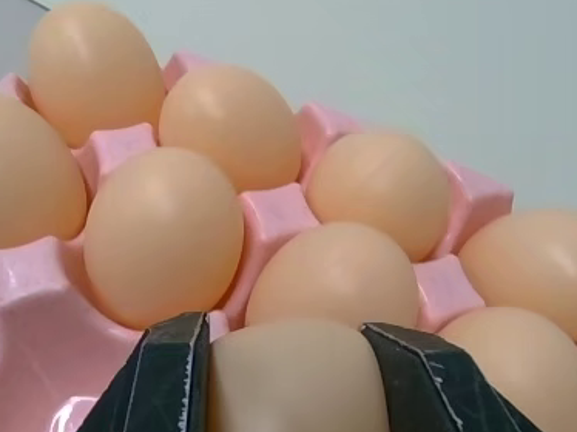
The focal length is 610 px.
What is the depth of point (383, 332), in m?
0.093
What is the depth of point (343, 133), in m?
0.184
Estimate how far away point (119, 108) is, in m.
0.176
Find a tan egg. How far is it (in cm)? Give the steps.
Position in the image: (224, 113)
Edges: (173, 88), (299, 163)
Apparent size = √((299 − 173)² + (163 − 88)²) = 147 px
True size ≈ 4.3 cm
Depth = focal length × true size / apparent size = 610 × 4.3 / 147 = 17.8 cm
